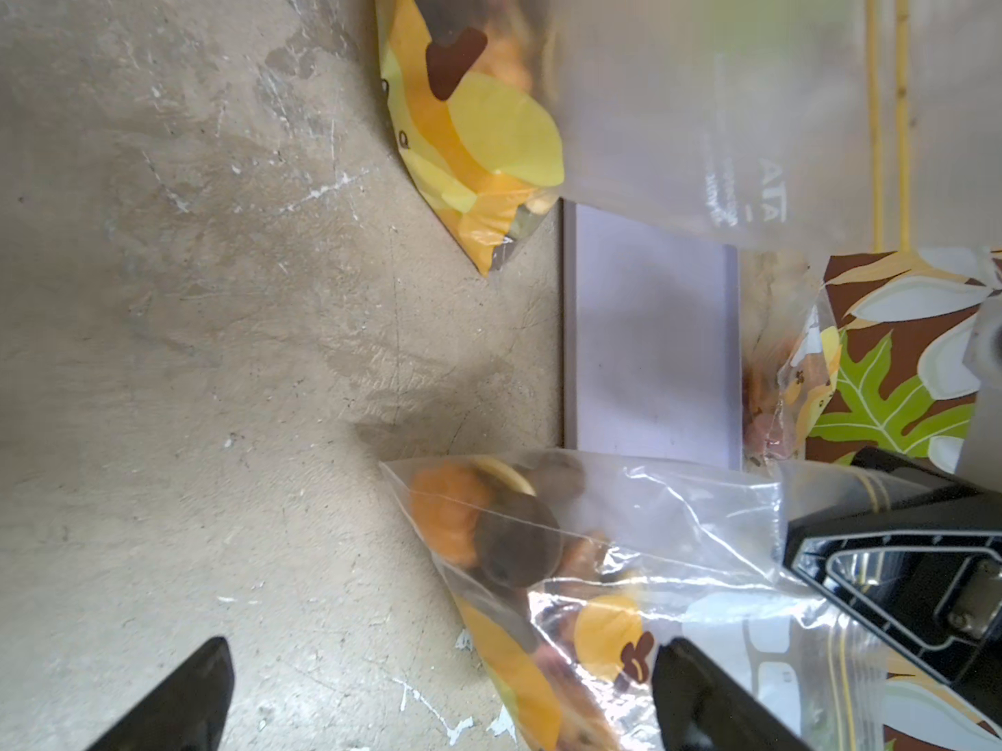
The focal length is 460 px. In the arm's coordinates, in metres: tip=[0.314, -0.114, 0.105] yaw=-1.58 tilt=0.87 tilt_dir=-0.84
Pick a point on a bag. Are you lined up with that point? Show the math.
Bag: pixel (574, 589)
Spot straight below the gripper: (276, 571)
Error right in the picture ~ 0.078 m
Error up in the picture ~ -0.005 m
Picture right, in the arm's axes = (cos(yaw), sin(yaw)) = (cos(-1.58), sin(-1.58)) = (-0.009, -1.000)
Picture up, in the arm's axes = (-sin(yaw), cos(yaw)) = (1.000, -0.009)
Move = error right * picture right + error up * picture up = 0.078 * (-0.009, -1.000) + (-0.005) * (1.000, -0.009) = (-0.006, -0.078) m
Target = tip + move = (0.314, -0.114) + (-0.006, -0.078) = (0.308, -0.192) m
Length of the move = sqrt((-0.006)**2 + (-0.078)**2) = 0.078 m
Lined up (within 0.02 m)? 0.078 >= 0.02, so no
